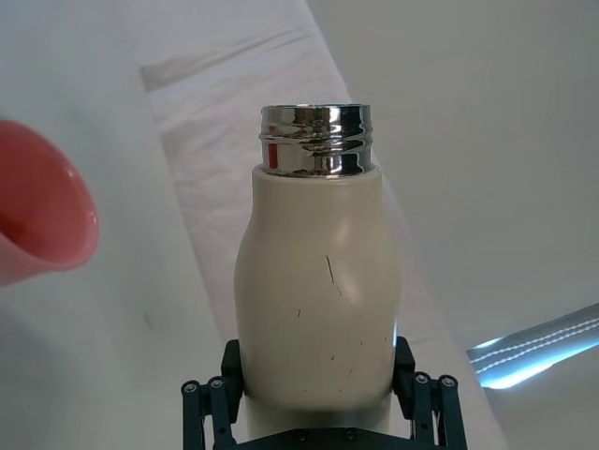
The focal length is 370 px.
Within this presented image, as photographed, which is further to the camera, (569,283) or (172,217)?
(569,283)

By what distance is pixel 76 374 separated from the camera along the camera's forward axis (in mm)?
241

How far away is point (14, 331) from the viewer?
21.1 centimetres

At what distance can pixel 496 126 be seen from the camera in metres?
0.69

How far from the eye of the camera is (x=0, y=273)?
0.14m

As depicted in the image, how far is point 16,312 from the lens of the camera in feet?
0.71

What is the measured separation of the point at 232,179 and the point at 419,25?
1.487ft

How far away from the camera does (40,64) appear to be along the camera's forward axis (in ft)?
1.12

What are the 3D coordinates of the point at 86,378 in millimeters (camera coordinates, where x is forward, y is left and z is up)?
(247, 146, -100)

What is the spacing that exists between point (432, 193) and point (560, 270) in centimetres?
28.3

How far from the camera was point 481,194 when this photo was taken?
0.71m

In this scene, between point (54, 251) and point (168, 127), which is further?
point (168, 127)

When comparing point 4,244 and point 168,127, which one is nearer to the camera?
point 4,244

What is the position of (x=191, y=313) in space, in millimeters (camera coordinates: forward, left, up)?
(438, 133, -99)

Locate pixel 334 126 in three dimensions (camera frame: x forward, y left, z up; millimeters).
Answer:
(119, -10, 34)

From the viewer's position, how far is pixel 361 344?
0.14m

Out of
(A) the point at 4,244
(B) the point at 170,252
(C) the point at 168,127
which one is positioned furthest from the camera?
(C) the point at 168,127

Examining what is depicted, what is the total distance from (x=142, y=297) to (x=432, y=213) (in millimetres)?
567

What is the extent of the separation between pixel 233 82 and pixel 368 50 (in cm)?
25.9

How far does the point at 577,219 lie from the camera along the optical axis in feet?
2.29

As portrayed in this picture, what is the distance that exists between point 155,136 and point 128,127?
0.245 feet

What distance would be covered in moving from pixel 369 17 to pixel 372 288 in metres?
0.69

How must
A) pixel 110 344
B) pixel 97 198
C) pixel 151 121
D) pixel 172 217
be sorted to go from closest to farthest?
pixel 110 344 < pixel 97 198 < pixel 172 217 < pixel 151 121
